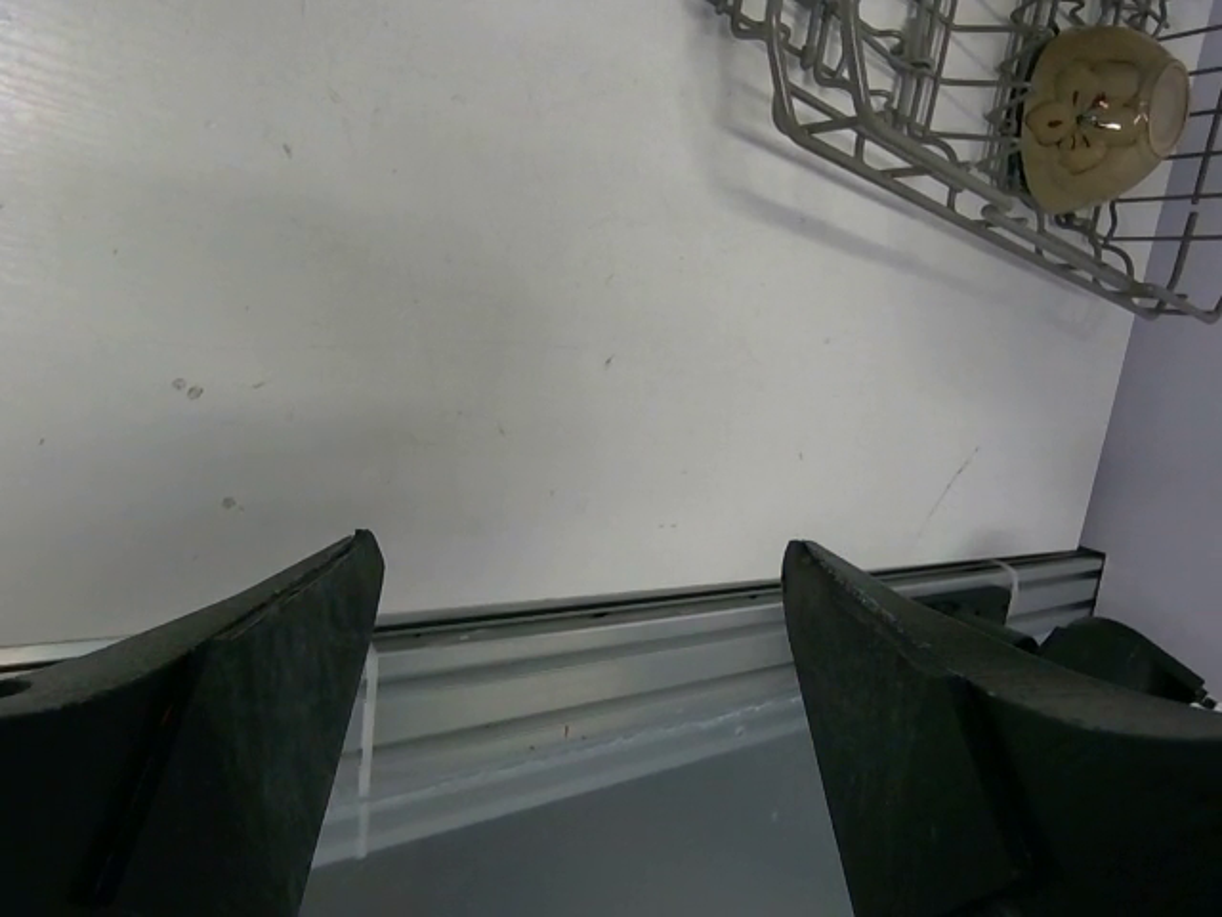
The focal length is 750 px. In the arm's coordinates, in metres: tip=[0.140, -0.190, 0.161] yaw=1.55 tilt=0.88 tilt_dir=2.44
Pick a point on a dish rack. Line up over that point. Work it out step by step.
Dish rack: pixel (902, 90)
Where the gripper would land: (335, 428)
Offset right in the image ≈ 0.305 m
Offset up in the image ≈ 0.154 m
Image right, in the arm's axes = (cos(yaw), sin(yaw)) = (cos(1.55), sin(1.55)) = (0.021, 1.000)
Image up, in the arm's axes = (-sin(yaw), cos(yaw)) = (-1.000, 0.021)
Move = offset right × image right + offset up × image up = 0.305 × (0.021, 1.000) + 0.154 × (-1.000, 0.021) = (-0.148, 0.308) m
Goal = tip + move = (0.140, -0.190) + (-0.148, 0.308) = (-0.008, 0.118) m
Distance to move = √((-0.148)² + 0.308²) = 0.342 m
Lined up before moving (within 0.02 m)? 0.342 ≥ 0.02, so no
